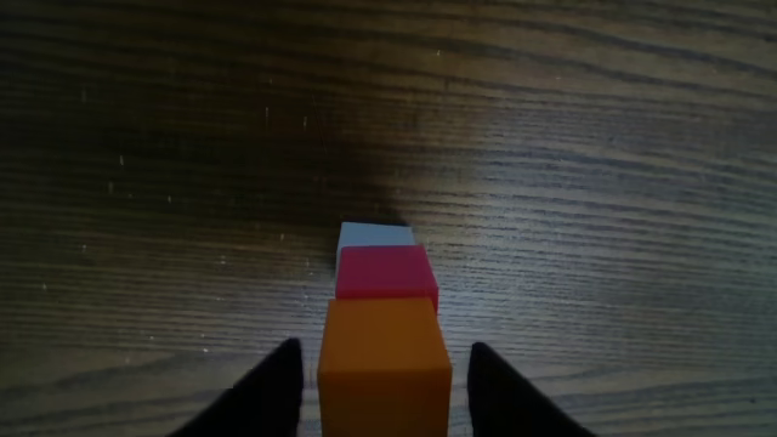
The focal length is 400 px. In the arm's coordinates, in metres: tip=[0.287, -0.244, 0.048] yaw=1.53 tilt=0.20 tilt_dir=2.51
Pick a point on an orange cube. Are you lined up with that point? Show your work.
Orange cube: at (384, 363)
Going straight down, the gripper lands at: (380, 365)
Gap right in the picture ~ 0.000 m
Gap up in the picture ~ 0.014 m
Picture right, in the arm's axes = (cos(yaw), sin(yaw)) = (cos(1.53), sin(1.53)) = (0.041, 0.999)
Picture up, in the arm's axes = (-sin(yaw), cos(yaw)) = (-0.999, 0.041)
Move = gap right * picture right + gap up * picture up = 0.000 * (0.041, 0.999) + 0.014 * (-0.999, 0.041) = (-0.014, 0.001) m
Target = tip + move = (0.287, -0.244) + (-0.014, 0.001) = (0.273, -0.243) m
Length of the move = sqrt((-0.014)**2 + 0.001**2) = 0.014 m
Lined up (within 0.02 m)? 0.014 < 0.02, so yes
